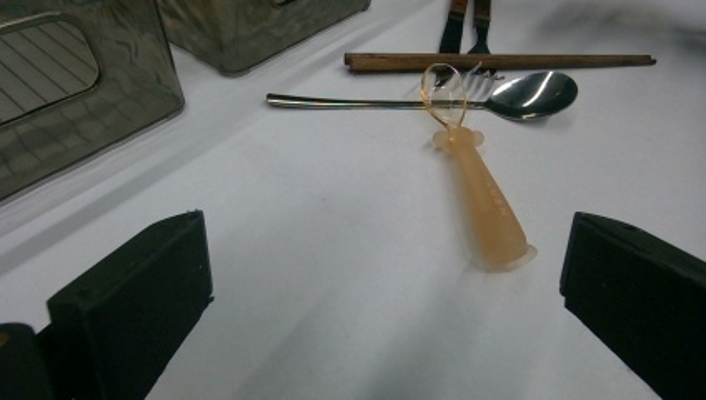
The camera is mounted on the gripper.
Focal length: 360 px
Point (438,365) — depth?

4.9in.

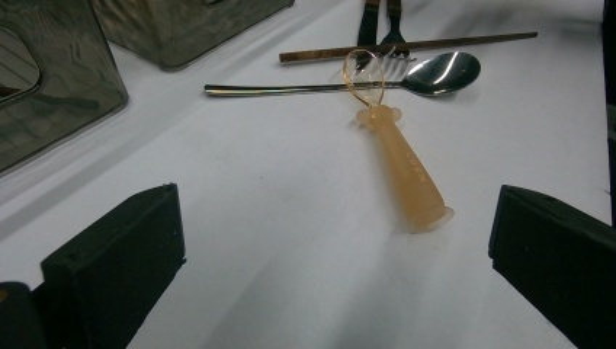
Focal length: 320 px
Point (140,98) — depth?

7.3in.

